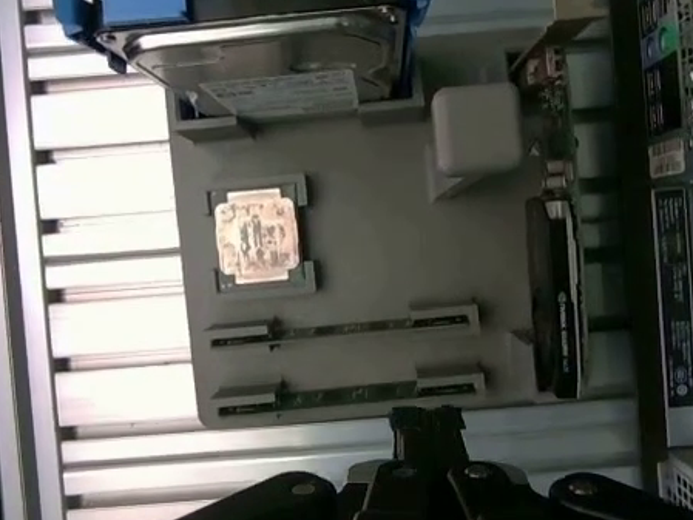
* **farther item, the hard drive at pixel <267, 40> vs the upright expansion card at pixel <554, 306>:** the upright expansion card
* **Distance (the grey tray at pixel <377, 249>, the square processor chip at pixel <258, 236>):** 6.4 centimetres
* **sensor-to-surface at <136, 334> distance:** 35.5 centimetres
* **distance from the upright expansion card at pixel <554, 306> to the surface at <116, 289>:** 24.1 centimetres
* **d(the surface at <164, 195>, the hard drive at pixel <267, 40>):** 17.3 centimetres
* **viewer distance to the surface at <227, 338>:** 32.6 centimetres
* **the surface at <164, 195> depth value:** 34.9 centimetres
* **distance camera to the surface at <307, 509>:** 9.8 centimetres
